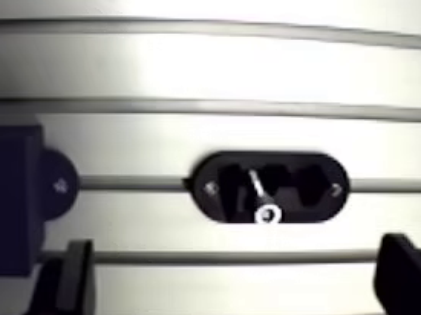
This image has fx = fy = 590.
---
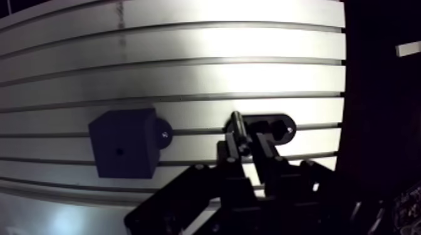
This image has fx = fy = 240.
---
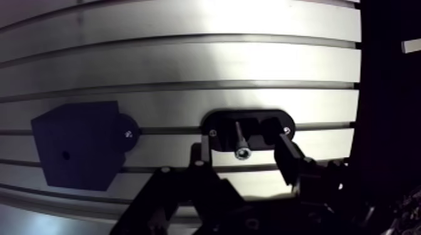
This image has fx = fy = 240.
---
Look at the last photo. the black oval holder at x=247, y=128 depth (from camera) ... 24.1 centimetres
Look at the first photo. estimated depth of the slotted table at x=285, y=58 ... 37.0 centimetres
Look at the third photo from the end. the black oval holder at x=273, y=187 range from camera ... 35.0 centimetres
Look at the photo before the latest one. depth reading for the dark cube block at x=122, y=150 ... 28.5 centimetres
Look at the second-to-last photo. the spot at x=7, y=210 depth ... 39.5 centimetres
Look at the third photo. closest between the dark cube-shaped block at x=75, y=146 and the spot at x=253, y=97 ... The dark cube-shaped block at x=75, y=146
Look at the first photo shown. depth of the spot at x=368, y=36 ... 38.3 centimetres
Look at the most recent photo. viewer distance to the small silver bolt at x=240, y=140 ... 22.5 centimetres
